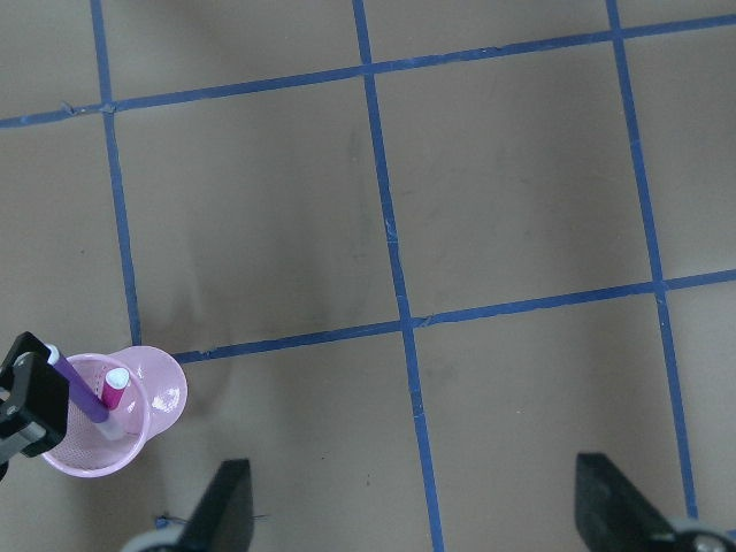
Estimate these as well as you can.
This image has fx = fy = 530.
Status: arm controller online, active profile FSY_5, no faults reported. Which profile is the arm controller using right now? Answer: The active profile is FSY_5.
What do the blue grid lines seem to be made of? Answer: Blue adhesive tape
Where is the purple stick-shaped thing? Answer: It is in the pink cup on the left.
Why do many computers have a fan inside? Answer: The fan moves air over hot parts such as the processor to keep them from overheating.
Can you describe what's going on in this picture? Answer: A plain grey-brown surface is marked out with a grid of blue lines. On the left, a pink cup holds a couple of marker-like sticks, with a black device reaching in beside it. Dark, blurry gripper parts show along the bottom edge.
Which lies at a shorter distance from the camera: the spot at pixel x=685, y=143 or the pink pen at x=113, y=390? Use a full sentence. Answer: Measured from the camera, the closer of the spot at pixel x=685, y=143 and the pink pen at x=113, y=390 is the pink pen at x=113, y=390.
